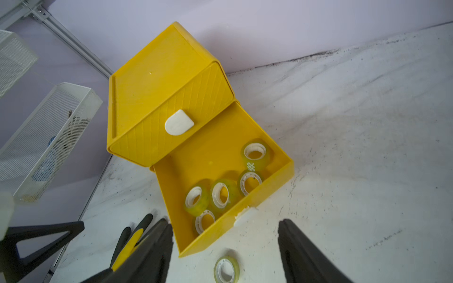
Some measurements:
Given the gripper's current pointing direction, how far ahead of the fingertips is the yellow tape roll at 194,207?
0.115 metres
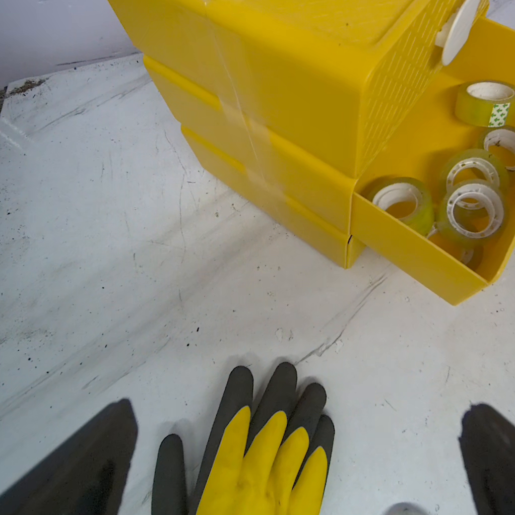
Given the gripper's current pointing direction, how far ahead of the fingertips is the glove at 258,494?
0.078 metres
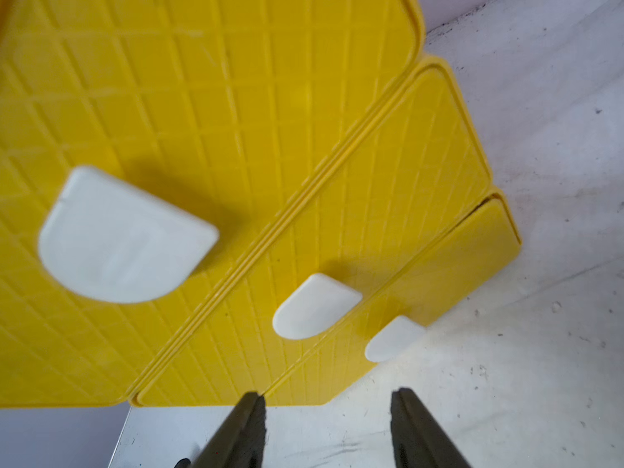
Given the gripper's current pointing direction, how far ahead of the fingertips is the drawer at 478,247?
0.074 metres
